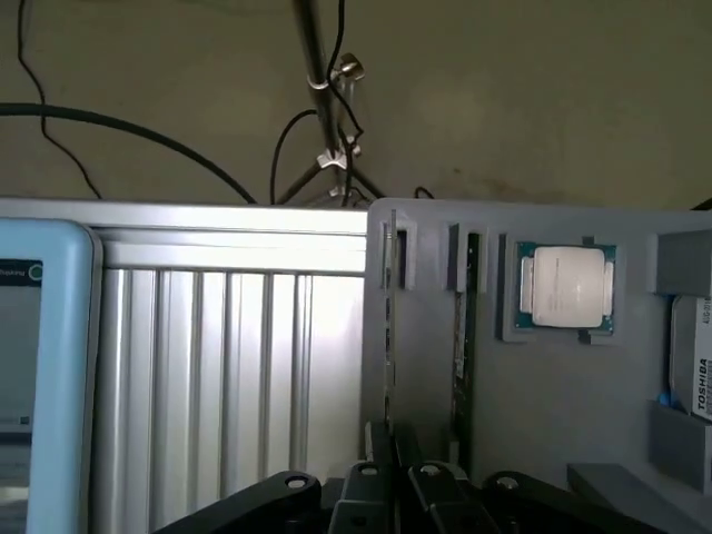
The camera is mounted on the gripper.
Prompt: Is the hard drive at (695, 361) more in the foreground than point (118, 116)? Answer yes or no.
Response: Yes

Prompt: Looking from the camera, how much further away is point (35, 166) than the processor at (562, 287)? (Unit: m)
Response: 0.852 meters

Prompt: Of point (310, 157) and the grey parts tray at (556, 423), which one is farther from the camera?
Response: Point (310, 157)

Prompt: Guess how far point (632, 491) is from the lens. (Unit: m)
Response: 0.215 meters

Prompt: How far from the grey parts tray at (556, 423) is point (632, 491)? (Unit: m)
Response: 0.044 meters

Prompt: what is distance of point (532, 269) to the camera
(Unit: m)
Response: 0.230 meters

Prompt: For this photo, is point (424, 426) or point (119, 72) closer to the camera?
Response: Point (424, 426)

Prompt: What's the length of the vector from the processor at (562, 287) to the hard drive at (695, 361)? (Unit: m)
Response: 0.073 meters

